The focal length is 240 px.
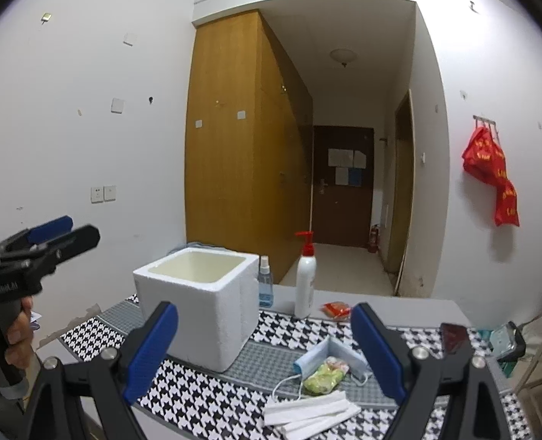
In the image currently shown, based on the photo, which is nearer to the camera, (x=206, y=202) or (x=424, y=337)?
(x=424, y=337)

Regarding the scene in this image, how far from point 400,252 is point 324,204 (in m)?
1.661

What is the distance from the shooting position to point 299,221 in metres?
3.154

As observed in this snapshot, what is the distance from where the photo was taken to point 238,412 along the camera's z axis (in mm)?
244

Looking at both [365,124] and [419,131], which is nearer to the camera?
[419,131]

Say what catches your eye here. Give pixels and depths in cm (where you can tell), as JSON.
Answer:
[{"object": "red snack packet", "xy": [336, 311], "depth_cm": 49.9}, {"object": "blue face mask", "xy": [325, 357], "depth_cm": 35.2}, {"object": "green packet", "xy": [323, 378], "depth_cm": 28.1}, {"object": "white pump bottle", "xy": [305, 282], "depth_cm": 48.9}, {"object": "small blue spray bottle", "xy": [264, 286]}, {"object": "dark phone", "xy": [453, 335], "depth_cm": 35.3}]

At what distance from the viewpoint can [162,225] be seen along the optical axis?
1.553 meters

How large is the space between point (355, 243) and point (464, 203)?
287.2 centimetres

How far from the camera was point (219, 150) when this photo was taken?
163.1 cm

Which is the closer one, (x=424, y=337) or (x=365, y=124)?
(x=424, y=337)

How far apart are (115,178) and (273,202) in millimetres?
1296

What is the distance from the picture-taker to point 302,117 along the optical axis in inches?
118.17

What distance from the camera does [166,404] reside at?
0.239m

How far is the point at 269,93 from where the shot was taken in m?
1.742

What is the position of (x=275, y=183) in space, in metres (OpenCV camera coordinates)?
(0.042, -0.323, 2.083)

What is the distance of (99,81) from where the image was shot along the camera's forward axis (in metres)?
0.876

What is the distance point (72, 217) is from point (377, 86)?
3751 millimetres

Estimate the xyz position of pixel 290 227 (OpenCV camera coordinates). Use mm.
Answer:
(225, 81, 2704)
